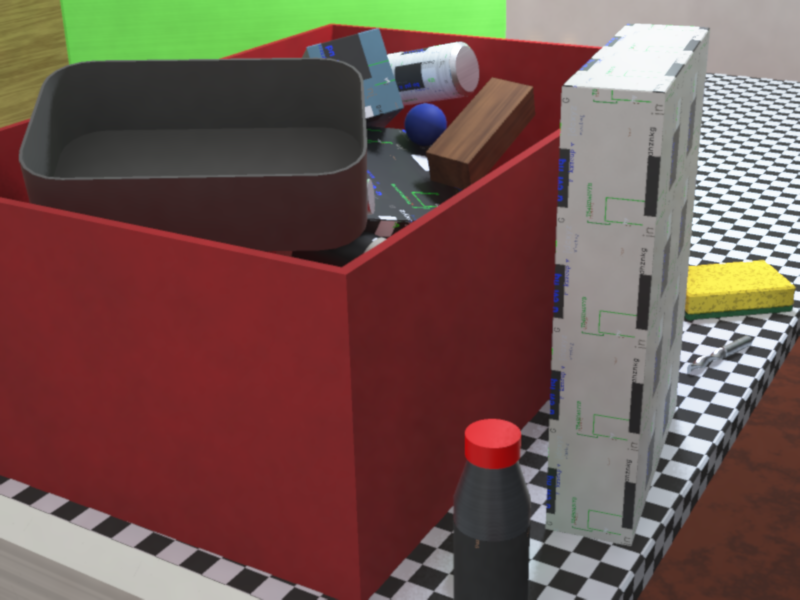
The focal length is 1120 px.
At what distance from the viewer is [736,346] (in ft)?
3.196

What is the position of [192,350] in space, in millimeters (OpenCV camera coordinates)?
(-125, 30, 674)

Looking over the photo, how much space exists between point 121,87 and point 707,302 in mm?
551

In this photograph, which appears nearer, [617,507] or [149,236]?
[149,236]

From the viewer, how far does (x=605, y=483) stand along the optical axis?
72.0 cm

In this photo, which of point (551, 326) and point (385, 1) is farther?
point (385, 1)

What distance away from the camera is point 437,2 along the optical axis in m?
1.357

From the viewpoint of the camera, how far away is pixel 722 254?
118.7cm

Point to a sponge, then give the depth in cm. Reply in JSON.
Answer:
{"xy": [736, 290], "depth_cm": 103.7}

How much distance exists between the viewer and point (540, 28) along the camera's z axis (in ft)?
11.950

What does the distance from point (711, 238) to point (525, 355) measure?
1.535 ft

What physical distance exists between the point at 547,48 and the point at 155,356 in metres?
0.598

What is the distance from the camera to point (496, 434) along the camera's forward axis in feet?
1.979

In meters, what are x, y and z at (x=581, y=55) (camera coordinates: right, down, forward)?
(0.179, -0.241, 1.110)

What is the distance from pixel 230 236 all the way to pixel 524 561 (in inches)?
12.53

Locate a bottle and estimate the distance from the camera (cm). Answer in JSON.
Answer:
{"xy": [491, 516], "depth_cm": 60.2}

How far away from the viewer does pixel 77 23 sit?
129.6 cm

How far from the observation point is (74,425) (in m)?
0.760

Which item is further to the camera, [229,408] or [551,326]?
[551,326]
